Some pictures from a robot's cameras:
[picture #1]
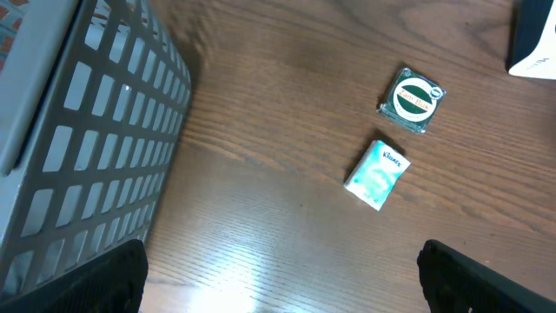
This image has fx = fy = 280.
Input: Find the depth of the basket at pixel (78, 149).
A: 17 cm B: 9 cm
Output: A
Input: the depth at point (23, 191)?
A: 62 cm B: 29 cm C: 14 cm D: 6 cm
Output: C
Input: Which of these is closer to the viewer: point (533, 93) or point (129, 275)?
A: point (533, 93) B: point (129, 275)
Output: B
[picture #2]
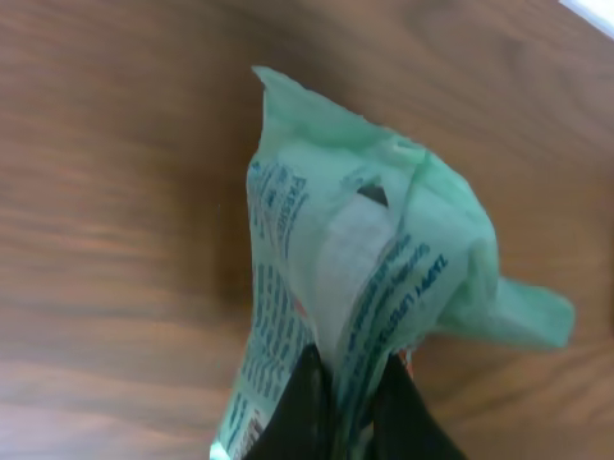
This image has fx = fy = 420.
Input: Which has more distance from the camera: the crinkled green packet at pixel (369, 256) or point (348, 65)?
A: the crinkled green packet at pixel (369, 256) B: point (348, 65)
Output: B
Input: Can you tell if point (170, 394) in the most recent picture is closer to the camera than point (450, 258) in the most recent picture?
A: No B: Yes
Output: A
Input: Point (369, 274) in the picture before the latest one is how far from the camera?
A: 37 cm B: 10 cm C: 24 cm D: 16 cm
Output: A
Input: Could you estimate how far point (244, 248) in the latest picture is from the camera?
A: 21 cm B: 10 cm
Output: A
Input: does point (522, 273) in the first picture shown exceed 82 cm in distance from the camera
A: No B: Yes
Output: A
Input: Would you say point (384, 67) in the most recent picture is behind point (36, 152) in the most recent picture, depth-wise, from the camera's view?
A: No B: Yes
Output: B
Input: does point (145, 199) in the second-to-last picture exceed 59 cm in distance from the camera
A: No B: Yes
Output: A
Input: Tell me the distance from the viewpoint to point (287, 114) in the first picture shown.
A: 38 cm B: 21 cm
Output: A
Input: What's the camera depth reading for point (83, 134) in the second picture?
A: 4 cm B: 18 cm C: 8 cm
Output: B
